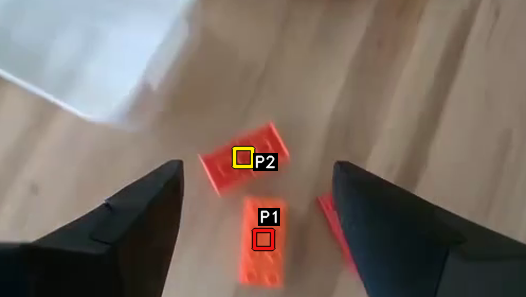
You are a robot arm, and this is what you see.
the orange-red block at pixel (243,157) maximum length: 6.5 cm
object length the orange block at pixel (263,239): 6.3 cm
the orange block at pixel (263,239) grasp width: 3.3 cm
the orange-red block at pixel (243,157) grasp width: 3.3 cm
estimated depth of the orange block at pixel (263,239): 25.7 cm
